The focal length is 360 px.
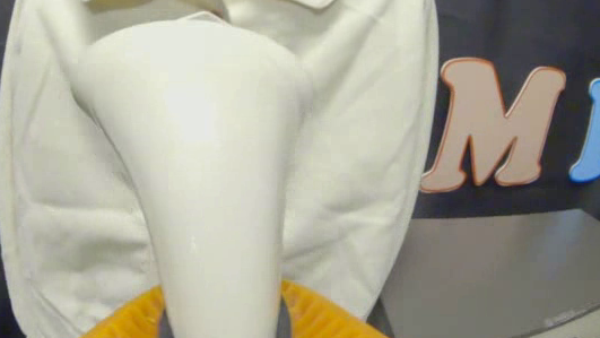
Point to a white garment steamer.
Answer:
[206,154]

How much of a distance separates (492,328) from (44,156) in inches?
18.73

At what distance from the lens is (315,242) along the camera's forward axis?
294mm

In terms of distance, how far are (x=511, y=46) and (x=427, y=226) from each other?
443mm

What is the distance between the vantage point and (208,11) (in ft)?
0.79

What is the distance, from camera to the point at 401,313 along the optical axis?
1.131 ft

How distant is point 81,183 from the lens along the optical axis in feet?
0.85

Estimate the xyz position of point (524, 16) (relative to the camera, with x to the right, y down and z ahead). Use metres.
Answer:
(0.499, -0.332, 0.594)

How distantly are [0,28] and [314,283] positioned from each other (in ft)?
1.85

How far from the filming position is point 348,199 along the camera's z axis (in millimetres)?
287

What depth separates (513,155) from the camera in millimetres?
704

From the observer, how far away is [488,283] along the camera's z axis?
0.40 m

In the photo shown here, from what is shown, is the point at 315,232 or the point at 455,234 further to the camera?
the point at 455,234

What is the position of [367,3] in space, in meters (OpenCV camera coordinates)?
(0.058, -0.144, 0.255)

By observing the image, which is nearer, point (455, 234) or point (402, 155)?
point (402, 155)

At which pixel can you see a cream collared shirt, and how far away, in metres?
[358, 86], 0.269 metres

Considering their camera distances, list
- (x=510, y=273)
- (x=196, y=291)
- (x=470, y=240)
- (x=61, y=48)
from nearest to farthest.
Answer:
(x=196, y=291) < (x=61, y=48) < (x=510, y=273) < (x=470, y=240)

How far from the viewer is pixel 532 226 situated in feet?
1.82

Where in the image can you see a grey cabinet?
(516, 295)

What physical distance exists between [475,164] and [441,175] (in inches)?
3.28
